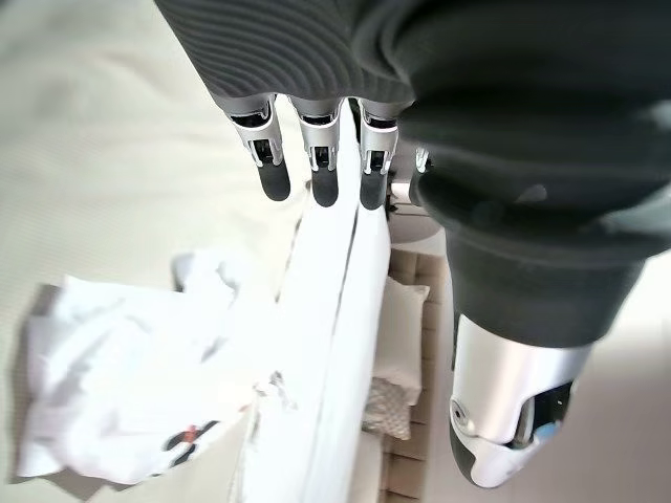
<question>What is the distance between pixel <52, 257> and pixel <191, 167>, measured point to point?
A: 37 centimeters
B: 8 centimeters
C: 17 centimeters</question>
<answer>C</answer>
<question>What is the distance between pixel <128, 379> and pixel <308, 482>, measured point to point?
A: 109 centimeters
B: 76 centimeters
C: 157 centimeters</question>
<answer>B</answer>
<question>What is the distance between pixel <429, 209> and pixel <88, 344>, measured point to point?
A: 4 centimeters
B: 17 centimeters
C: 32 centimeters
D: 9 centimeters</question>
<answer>C</answer>
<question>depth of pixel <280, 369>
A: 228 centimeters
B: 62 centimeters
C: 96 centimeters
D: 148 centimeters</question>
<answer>B</answer>
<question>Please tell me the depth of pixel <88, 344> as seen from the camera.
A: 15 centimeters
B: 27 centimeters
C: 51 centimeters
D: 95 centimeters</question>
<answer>B</answer>
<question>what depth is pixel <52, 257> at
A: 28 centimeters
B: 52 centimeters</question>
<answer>A</answer>
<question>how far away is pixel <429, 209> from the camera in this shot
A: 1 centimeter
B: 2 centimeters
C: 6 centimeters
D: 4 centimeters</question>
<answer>C</answer>
